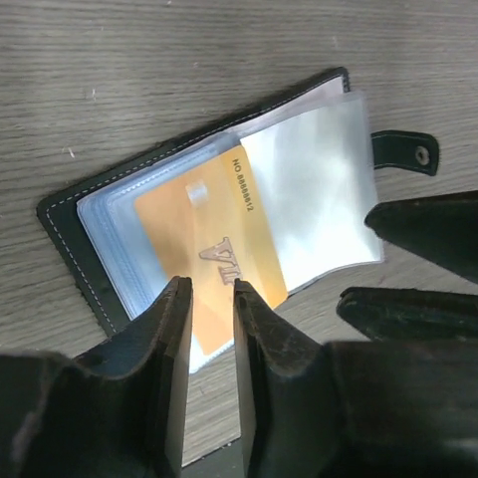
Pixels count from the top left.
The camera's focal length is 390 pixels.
If the goal is alignment with the card holder located at (57,212), is the correct sideways move for the gripper right or left?
left
what move in the camera's directions, left/right, up/down and forward/back, gets the credit card located at (209,234) to where the card holder located at (57,212) is?
left 5.4 cm; up 0.7 cm; back 2.8 cm
